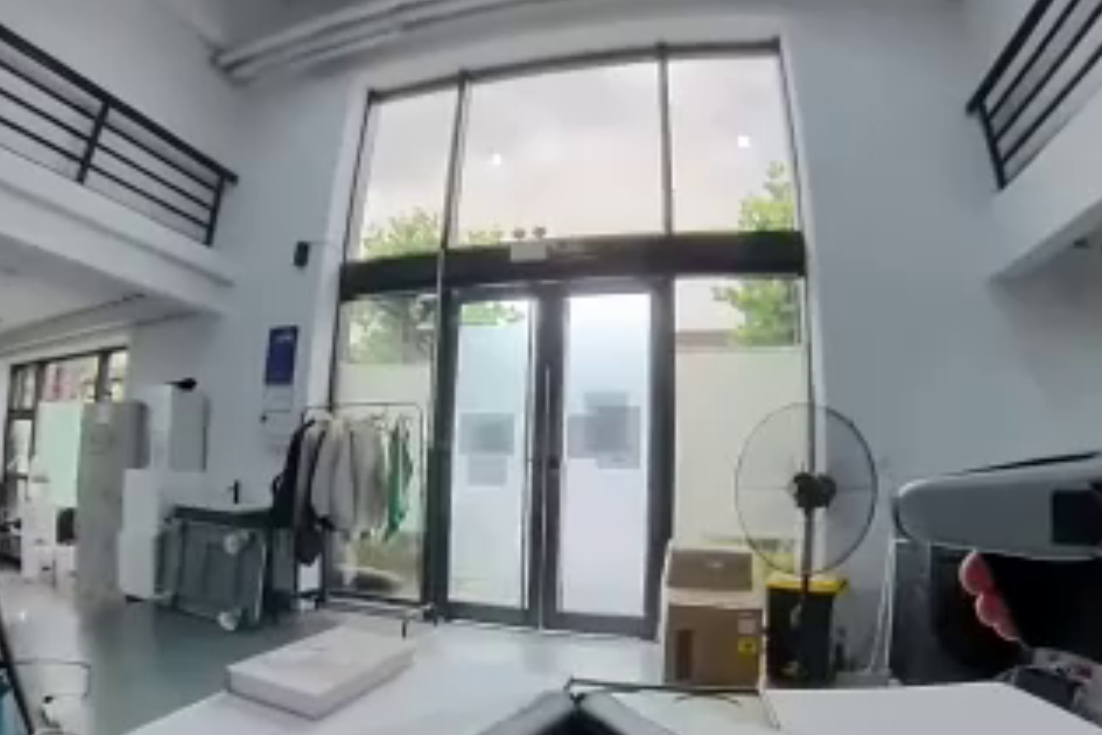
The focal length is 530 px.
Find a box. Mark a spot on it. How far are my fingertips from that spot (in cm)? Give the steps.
Where the fingertips would meet: at (606, 676), depth: about 11.0 cm
Box: at (715, 607), depth: about 256.7 cm
Ahead = object depth - fingertip depth = 256.7 - 11.0 = 245.7 cm
Right of the fingertips: about 73.3 cm
Down from the fingertips: about 83.4 cm
Straight-line distance = sqrt(ahead^2 + right^2 + down^2) = sqrt(245.7^2 + 73.3^2 + 83.4^2) = 269.6 cm
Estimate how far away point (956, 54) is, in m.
2.994
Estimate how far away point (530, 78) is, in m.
4.059
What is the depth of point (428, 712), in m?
0.663
